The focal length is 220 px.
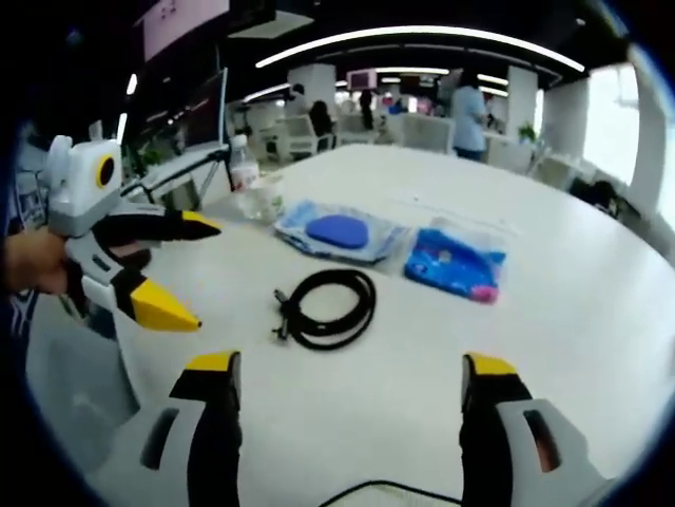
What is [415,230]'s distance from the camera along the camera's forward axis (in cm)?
37.1

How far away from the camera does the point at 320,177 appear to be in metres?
0.625

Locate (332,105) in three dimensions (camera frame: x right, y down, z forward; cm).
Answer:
(-34.5, -358.7, 437.2)

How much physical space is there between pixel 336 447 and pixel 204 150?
790mm

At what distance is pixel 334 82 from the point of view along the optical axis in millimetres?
4206

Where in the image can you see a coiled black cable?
(328,305)

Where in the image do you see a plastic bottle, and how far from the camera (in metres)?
(240, 160), 0.375 metres

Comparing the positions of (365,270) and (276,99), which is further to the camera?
(276,99)

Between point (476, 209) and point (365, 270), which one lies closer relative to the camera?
point (365, 270)

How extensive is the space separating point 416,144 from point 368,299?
1794mm

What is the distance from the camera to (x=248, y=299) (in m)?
0.268

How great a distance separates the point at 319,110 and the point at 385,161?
90.44 inches

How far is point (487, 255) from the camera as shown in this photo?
0.854ft

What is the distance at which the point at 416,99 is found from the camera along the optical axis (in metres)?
2.539

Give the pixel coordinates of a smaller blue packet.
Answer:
[457, 261]

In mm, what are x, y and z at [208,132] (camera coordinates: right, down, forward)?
(-428, -386, 511)

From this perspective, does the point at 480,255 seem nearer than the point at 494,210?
Yes

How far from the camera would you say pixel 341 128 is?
252.8 centimetres

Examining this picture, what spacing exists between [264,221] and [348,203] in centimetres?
18.0

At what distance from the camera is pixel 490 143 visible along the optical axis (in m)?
2.117
